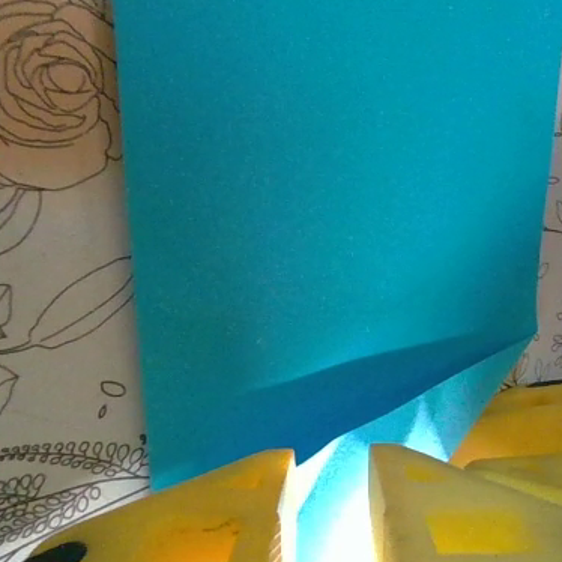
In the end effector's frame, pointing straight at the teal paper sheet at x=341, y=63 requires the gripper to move up.
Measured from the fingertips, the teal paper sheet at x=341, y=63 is 0.07m away.
